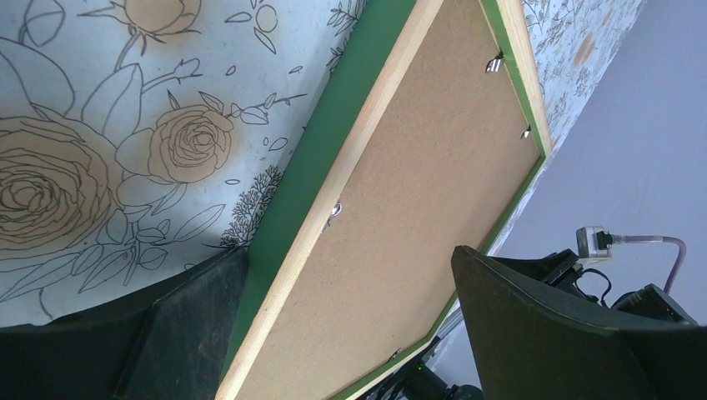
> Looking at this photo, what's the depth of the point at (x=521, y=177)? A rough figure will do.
46 cm
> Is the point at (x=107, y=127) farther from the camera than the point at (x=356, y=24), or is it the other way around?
The point at (x=356, y=24)
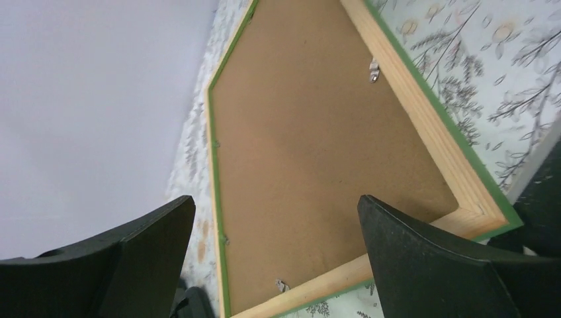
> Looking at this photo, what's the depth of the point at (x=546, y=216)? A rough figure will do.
13 cm
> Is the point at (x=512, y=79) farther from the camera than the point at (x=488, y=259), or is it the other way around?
The point at (x=512, y=79)
